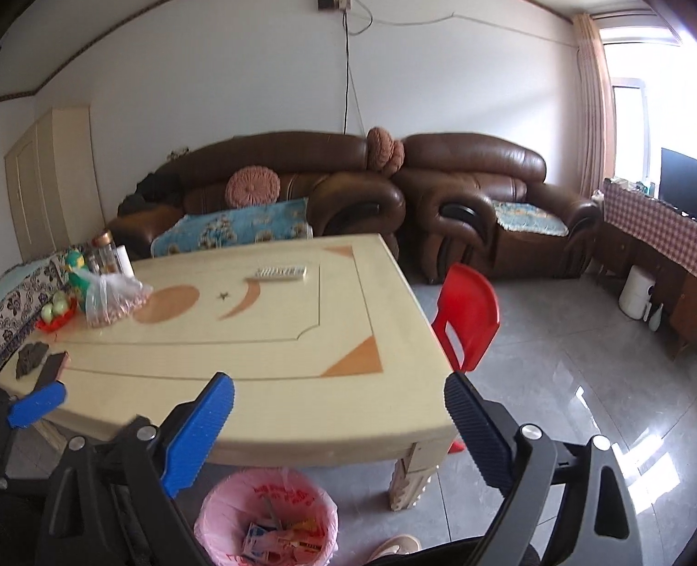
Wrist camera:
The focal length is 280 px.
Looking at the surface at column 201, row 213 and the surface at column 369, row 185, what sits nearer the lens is the surface at column 369, row 185.
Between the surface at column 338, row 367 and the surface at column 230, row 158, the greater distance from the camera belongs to the surface at column 230, row 158.
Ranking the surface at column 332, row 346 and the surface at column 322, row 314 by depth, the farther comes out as the surface at column 322, row 314.
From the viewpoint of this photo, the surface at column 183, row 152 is 1.8 m away.
